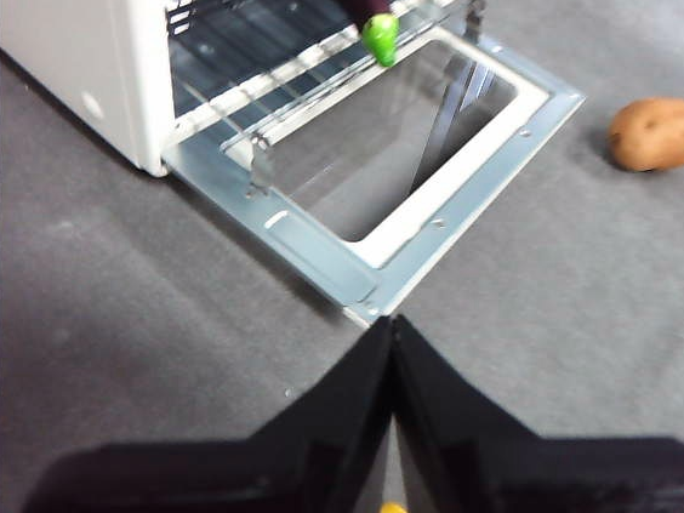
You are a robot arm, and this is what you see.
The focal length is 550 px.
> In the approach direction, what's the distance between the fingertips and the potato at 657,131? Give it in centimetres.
34.4 centimetres.
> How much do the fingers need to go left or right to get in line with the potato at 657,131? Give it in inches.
Right 8.5 inches.
